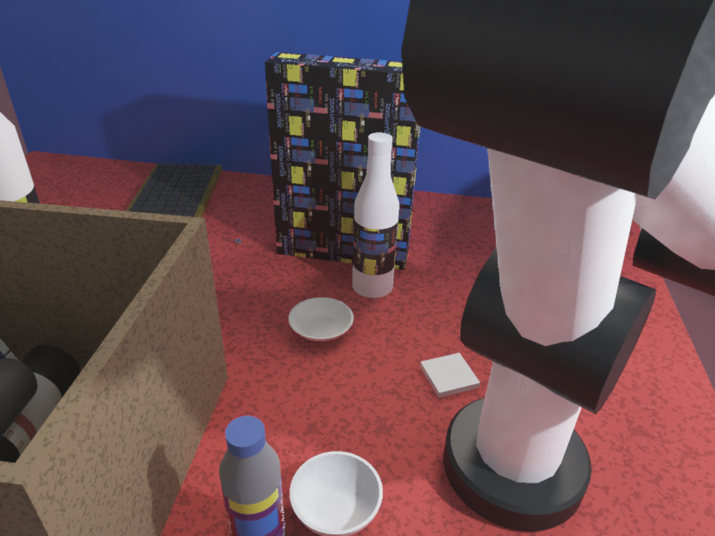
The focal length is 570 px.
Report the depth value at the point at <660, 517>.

Around 21.8 inches

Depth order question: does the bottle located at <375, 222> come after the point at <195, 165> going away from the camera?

No

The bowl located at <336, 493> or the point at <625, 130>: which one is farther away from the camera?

The bowl located at <336, 493>

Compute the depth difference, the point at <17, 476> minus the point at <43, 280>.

Around -11.7 inches

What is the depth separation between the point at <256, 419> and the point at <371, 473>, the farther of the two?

Around 4.0 inches

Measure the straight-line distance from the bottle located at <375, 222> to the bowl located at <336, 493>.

Around 13.5 inches

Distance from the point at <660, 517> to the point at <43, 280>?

Around 26.6 inches

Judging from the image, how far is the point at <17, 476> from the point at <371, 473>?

Around 12.6 inches

